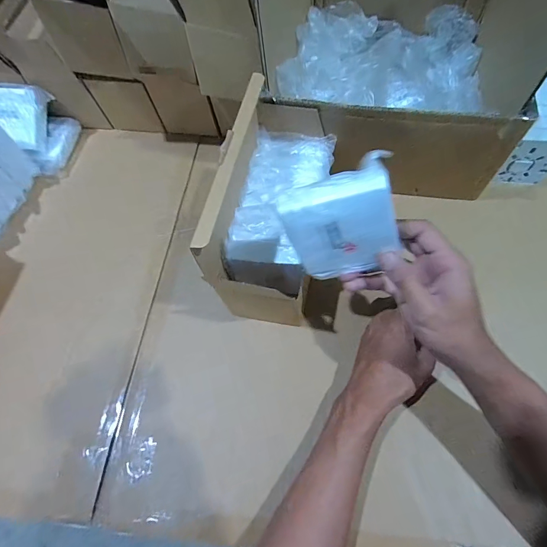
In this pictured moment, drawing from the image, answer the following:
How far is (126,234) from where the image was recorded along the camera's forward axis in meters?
0.527

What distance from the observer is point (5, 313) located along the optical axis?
1.567 feet

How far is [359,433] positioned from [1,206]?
57.2 cm

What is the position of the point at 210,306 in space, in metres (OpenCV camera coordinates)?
(-0.078, 0.041, 0.455)

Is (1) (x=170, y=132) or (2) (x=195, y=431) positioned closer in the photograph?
(2) (x=195, y=431)

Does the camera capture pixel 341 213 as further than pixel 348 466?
No

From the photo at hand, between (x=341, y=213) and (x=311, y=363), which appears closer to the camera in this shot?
(x=341, y=213)

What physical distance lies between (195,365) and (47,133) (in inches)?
17.33

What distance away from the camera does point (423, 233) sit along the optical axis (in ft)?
0.954

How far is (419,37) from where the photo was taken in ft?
1.746

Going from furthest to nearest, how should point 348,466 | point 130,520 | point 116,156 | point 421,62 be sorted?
point 116,156
point 421,62
point 130,520
point 348,466

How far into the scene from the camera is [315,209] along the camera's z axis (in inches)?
10.27

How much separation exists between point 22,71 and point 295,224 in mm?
521

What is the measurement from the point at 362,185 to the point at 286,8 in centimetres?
44.5

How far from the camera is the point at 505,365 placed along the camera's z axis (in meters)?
0.275

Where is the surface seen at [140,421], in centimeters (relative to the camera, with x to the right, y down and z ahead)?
(-14.8, 16.8, 41.0)

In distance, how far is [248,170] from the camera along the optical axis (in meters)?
0.414

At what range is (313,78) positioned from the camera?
41.8 cm

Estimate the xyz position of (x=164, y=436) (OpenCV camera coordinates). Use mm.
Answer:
(-118, 181, 401)

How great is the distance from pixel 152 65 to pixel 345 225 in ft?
1.250

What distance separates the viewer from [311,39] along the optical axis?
494mm

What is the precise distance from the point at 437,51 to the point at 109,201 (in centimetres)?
58.5

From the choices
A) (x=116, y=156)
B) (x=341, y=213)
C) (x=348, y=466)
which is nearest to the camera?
(x=341, y=213)
